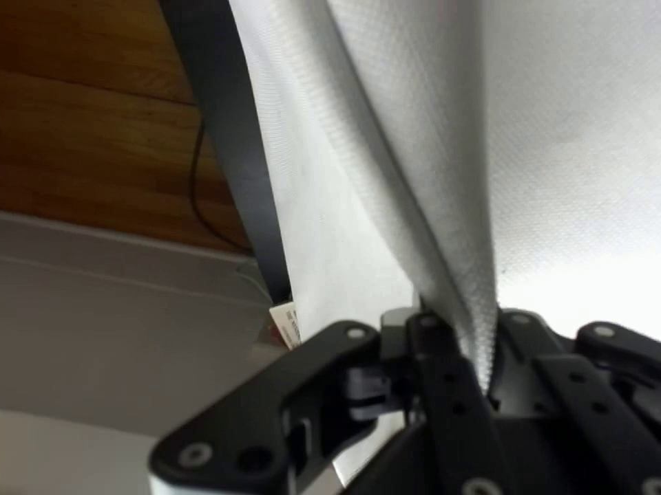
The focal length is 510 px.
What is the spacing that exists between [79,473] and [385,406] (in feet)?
1.76

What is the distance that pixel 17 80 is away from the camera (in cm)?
108.3

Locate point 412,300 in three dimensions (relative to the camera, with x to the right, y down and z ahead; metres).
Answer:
(0.025, 0.016, 0.151)

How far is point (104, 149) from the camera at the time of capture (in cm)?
112.2

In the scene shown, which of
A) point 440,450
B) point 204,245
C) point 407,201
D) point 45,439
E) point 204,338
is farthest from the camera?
point 204,245

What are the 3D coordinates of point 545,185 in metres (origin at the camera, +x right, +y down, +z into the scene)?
(0.082, -0.024, 0.189)

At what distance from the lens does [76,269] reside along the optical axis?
105.3 cm

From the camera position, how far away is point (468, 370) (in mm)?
100

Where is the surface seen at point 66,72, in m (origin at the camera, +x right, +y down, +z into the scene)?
(-0.543, -0.361, 1.064)

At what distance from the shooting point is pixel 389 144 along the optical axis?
12.3 centimetres

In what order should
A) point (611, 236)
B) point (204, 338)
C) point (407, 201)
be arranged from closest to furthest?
point (407, 201), point (611, 236), point (204, 338)

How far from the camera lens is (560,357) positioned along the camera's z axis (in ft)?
0.34

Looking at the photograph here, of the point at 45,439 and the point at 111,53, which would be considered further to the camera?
the point at 111,53

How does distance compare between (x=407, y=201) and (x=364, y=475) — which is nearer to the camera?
(x=364, y=475)

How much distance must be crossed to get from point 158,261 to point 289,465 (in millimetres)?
1107

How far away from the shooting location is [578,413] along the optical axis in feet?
0.28

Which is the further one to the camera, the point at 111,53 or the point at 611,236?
the point at 111,53

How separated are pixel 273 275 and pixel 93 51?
0.69 m

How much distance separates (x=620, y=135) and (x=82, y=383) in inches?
31.32

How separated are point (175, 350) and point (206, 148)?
1.464 feet

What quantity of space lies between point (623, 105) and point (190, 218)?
108.0cm

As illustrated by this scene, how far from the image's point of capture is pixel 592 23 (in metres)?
0.16

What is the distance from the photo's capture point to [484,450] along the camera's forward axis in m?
0.08
